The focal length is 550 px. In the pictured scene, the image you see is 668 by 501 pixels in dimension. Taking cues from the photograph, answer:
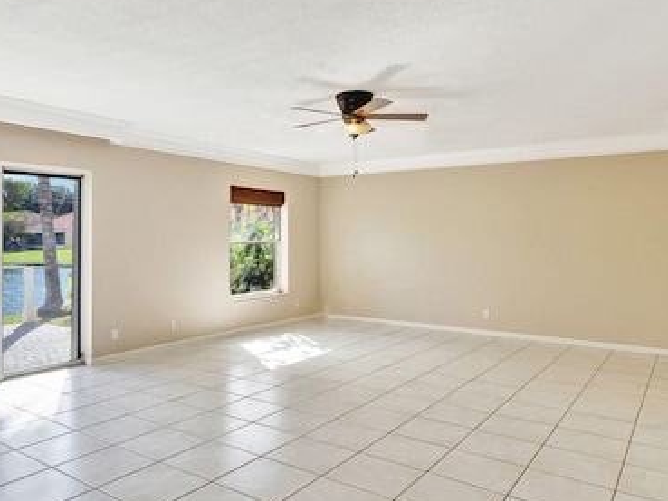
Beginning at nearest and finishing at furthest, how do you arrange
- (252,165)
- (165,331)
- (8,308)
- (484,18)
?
(484,18) < (8,308) < (165,331) < (252,165)

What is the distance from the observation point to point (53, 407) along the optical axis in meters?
4.18

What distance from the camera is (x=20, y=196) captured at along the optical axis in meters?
5.00

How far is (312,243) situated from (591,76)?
207 inches

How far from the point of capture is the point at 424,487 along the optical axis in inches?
124

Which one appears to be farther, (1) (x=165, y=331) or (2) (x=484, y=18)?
(1) (x=165, y=331)

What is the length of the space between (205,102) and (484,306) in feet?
15.5

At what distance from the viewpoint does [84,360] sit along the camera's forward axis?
5536mm

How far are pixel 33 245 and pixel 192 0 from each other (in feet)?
11.7

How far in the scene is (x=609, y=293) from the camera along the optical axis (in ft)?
22.6

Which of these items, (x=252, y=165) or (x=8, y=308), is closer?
(x=8, y=308)

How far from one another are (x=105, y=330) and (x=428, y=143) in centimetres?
432

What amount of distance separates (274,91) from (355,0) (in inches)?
67.0

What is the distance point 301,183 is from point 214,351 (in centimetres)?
331

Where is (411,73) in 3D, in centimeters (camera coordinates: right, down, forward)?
(54, -127, 397)

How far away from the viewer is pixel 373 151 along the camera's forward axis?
24.2 feet

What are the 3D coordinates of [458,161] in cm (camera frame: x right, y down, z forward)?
(166, -122, 771)

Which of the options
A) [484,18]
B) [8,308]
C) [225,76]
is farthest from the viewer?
[8,308]

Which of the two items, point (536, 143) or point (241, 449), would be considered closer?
point (241, 449)

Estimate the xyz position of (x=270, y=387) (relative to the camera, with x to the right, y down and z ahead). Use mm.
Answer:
(-573, 1197, 4913)

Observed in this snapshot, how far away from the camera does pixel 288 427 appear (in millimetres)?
3970

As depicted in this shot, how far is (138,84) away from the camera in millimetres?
4055

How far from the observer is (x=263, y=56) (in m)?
3.50
